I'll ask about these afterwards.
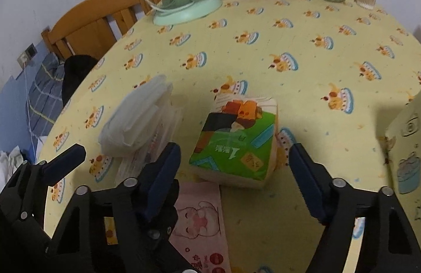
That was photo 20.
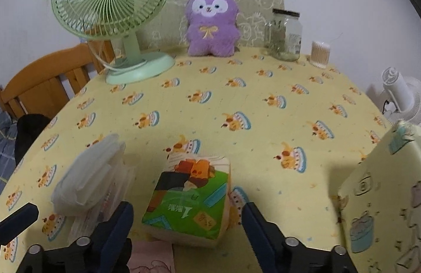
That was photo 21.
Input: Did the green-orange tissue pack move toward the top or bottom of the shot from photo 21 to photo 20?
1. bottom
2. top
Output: 2
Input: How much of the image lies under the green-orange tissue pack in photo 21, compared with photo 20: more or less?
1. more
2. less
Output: 2
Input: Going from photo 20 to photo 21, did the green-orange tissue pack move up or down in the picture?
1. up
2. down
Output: 2
